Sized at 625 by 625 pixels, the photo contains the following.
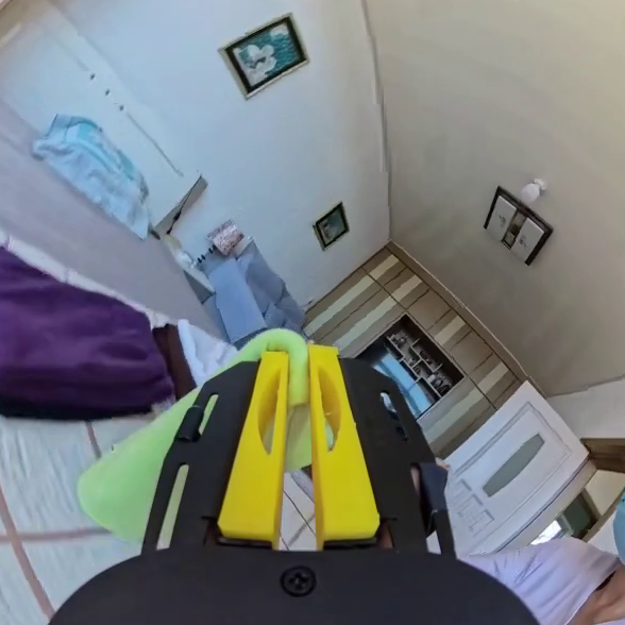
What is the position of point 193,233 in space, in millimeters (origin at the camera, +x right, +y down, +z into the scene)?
(-1091, -765, 2620)

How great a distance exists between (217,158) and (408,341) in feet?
12.49

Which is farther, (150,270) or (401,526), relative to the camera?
(150,270)

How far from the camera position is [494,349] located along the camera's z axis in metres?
4.16

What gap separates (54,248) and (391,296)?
4.70 meters

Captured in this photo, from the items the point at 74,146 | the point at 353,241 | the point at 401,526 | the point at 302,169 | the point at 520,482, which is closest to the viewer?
the point at 401,526

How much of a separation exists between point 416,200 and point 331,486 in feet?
13.77

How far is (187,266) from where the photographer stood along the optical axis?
2.43 m

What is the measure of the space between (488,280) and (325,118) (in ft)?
8.80

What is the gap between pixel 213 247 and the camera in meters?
2.80

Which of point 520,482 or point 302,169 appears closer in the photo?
point 520,482

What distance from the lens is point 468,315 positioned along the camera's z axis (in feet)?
14.43

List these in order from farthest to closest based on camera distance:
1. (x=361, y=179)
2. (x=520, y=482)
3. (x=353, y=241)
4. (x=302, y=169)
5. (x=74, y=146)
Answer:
(x=353, y=241), (x=361, y=179), (x=302, y=169), (x=520, y=482), (x=74, y=146)

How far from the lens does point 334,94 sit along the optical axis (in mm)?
2466

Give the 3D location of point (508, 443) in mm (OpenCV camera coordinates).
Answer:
(1782, 1095, 2169)

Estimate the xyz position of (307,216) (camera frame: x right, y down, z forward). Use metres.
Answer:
(-0.045, -1.146, 3.481)

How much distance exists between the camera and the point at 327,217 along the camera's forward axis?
3.73 meters

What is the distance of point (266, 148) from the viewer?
8.210 feet

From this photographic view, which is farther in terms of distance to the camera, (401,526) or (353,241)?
(353,241)

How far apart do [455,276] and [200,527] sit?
4653 millimetres

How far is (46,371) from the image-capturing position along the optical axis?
11.97 inches

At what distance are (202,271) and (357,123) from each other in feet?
7.48

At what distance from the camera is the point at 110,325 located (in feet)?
1.71
